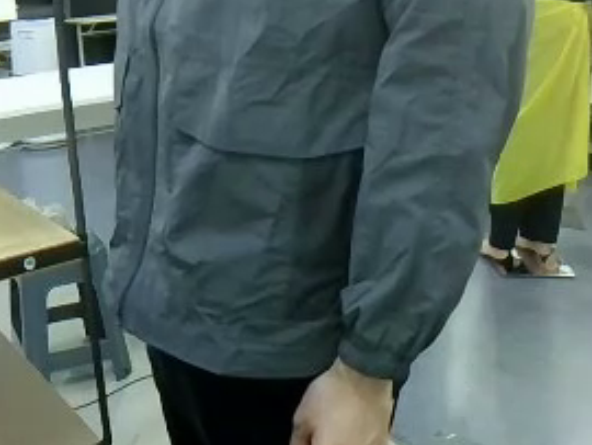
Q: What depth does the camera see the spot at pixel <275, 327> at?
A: roughly 675mm
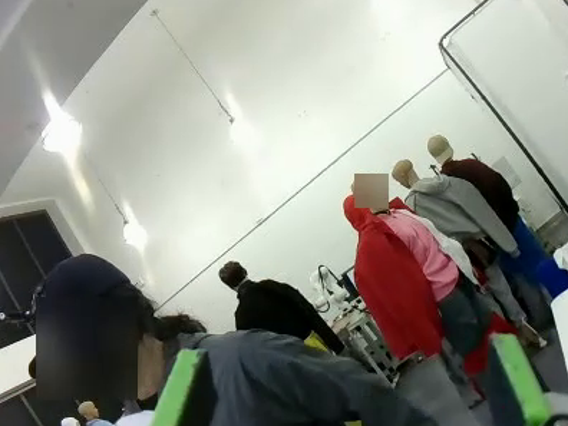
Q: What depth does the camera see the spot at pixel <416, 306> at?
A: roughly 2393mm
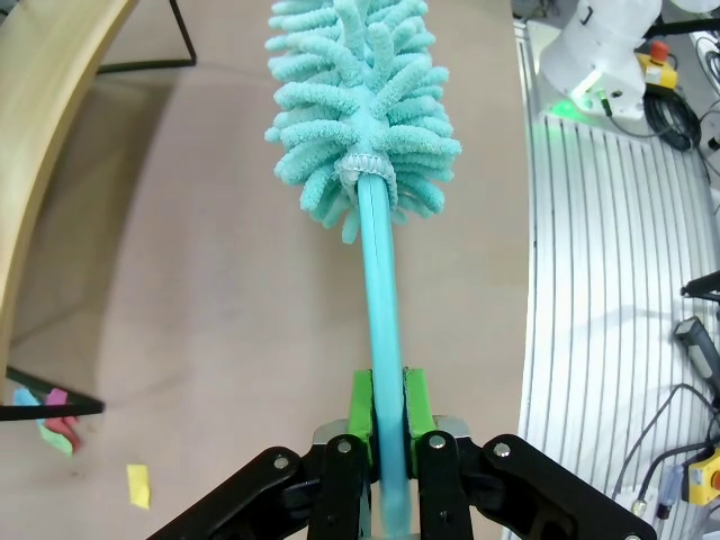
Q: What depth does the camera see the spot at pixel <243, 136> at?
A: roughly 400mm
